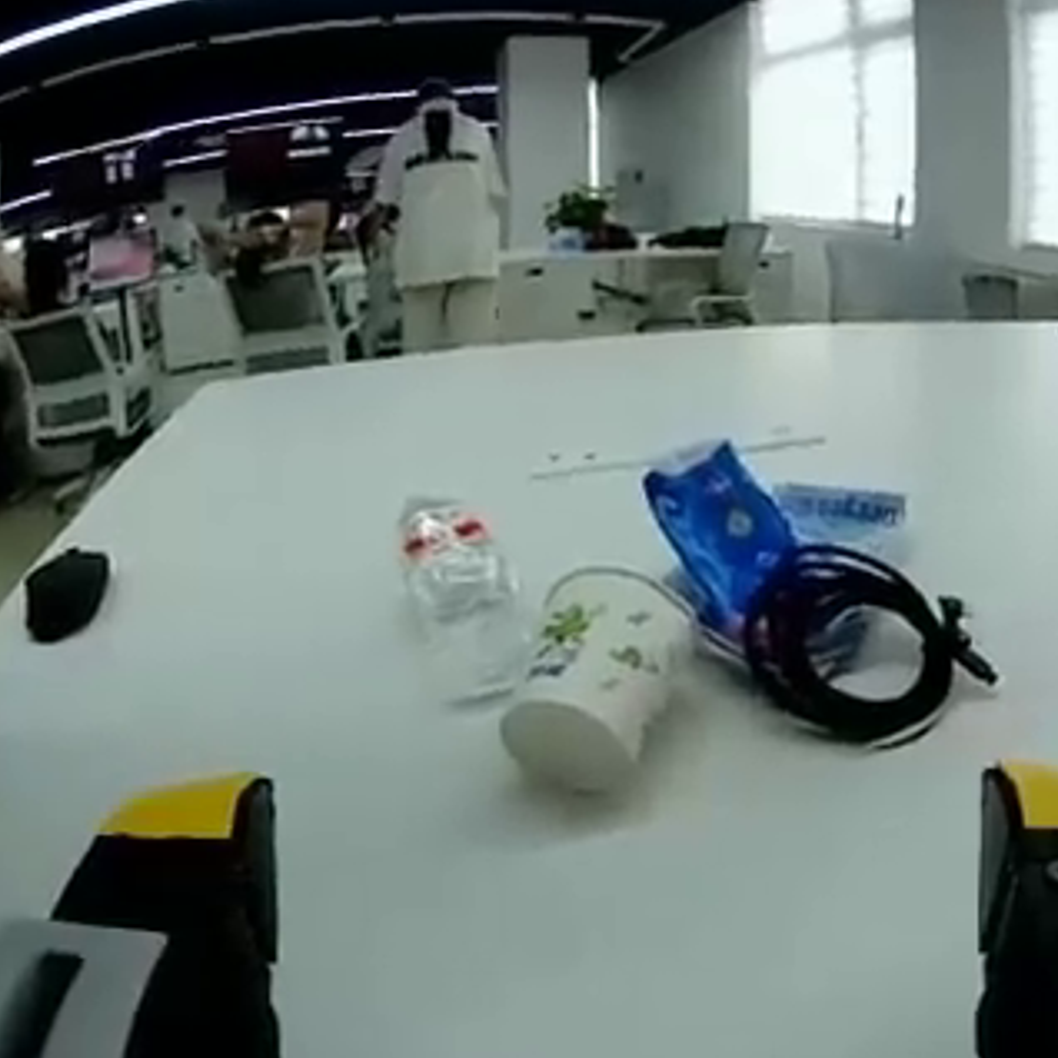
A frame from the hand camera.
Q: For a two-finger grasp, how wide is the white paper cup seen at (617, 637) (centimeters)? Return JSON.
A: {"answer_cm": 5.6}
